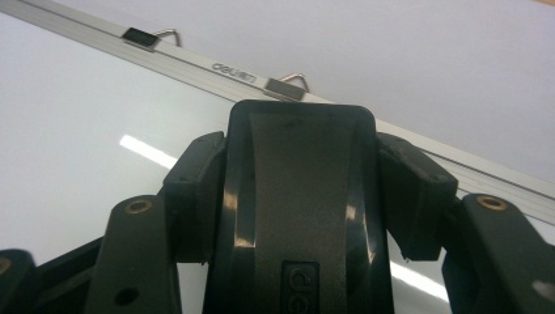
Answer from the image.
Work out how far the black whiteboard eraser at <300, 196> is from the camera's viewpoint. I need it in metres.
The camera is 0.078 m from the black whiteboard eraser at <300, 196>.

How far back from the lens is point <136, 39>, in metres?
0.143 m, roughly.

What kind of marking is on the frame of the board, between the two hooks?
A brand name, "deli"

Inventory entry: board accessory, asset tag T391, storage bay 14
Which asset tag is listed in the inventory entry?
The asset tag listed is T391.

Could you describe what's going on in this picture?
A dark gripper is holding a black, block-shaped object with rounded corners in front of a glossy white board. The board has a pale metal-looking frame with small hooks along its edge, and a plain light surface lies beyond it.

